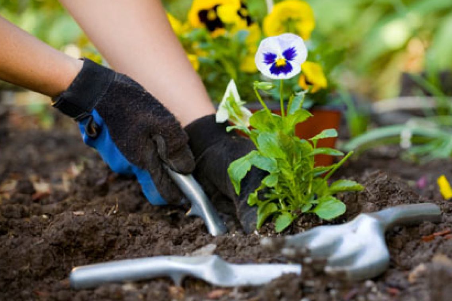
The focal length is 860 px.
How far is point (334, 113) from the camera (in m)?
1.254
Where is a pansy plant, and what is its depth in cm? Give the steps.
Location: (284, 144)
Edges: (263, 40), (298, 215)
Apparent size = √((298 − 263)² + (215 − 40)²) = 178 px
Physical size ≈ 20.3 cm
Distance = focal length × physical size ÷ apparent size = 860 × 20.3 ÷ 178 = 98.1 cm
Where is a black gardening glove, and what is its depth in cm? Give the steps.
Location: (128, 130)
Edges: (76, 76), (182, 197)
Apparent size = √((182 − 76)² + (197 − 76)²) = 161 px
Physical size ≈ 19.4 cm
Distance = focal length × physical size ÷ apparent size = 860 × 19.4 ÷ 161 = 103.6 cm
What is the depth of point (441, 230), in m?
0.962
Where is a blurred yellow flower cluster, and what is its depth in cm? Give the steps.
Location: (237, 22)
Edges: (169, 18), (322, 68)
Apparent size = √((322 − 169)² + (68 − 18)²) = 161 px
Physical size ≈ 23.7 cm
Distance = focal length × physical size ÷ apparent size = 860 × 23.7 ÷ 161 = 126.6 cm
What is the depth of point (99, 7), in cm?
113.3
